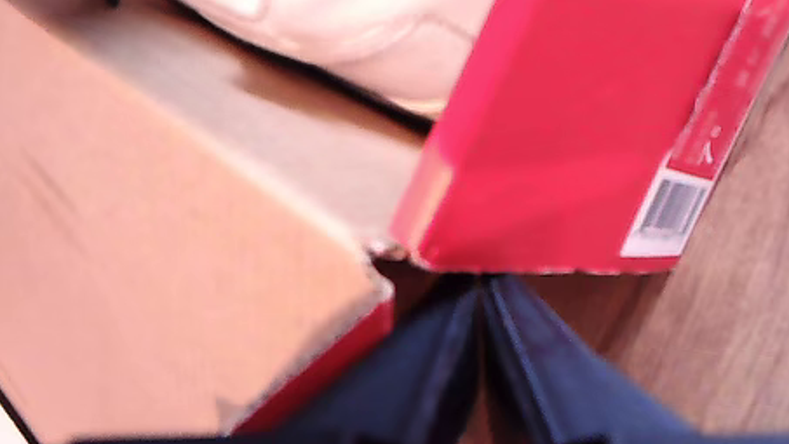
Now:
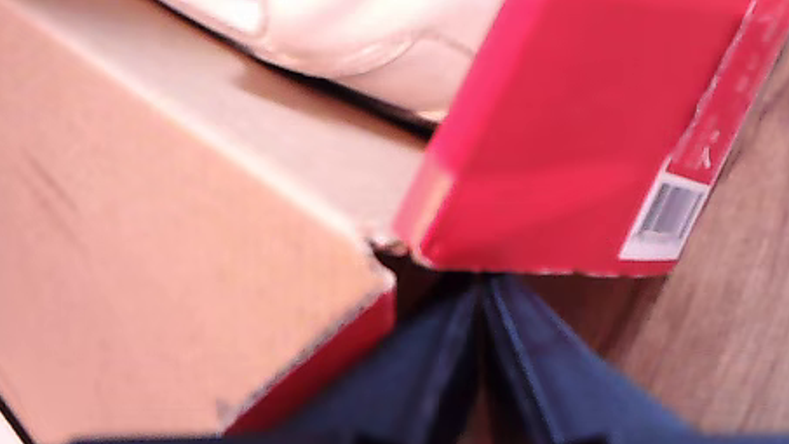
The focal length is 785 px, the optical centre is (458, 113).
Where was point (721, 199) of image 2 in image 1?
[727, 191]
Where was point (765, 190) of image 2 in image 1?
[770, 182]
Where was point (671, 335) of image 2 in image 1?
[675, 327]
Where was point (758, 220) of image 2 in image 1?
[763, 212]
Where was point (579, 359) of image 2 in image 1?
on the gripper
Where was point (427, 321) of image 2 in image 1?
on the gripper
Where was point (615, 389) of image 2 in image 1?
on the gripper
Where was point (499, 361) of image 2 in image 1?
on the gripper
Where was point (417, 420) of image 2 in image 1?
on the gripper
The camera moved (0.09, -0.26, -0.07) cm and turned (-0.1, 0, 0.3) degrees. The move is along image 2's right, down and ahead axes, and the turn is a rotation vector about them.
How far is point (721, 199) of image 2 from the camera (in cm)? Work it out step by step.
Same point in image 1: (727, 191)
Lens distortion: small
Corrected for the turn = (727, 191) rotated by (0.1, 0, -0.3) degrees = (727, 188)
Parallax in y = 188 − 199 = -11 px
Pixels from centre = 188 − 113 = 75 px
Depth = (focal length × move down − pixels from centre × move ahead) ÷ parallax = (785 × (-0.26) − 75 × (-0.07)) ÷ (-11) = (-204.1 − (-5.25)) ÷ (-11) = -198.85 ÷ (-11) = 18.1 cm
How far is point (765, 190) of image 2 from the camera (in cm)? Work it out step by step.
Same point in image 1: (770, 182)
Lens distortion: small
Corrected for the turn = (770, 182) rotated by (0.1, 0, -0.3) degrees = (770, 179)
Parallax in y = 179 − 190 = -11 px
Pixels from centre = 179 − 113 = 66 px
Depth = (focal length × move down − pixels from centre × move ahead) ÷ parallax = (785 × (-0.26) − 66 × (-0.07)) ÷ (-11) = (-204.1 − (-4.62)) ÷ (-11) = -199.48 ÷ (-11) = 18.1 cm
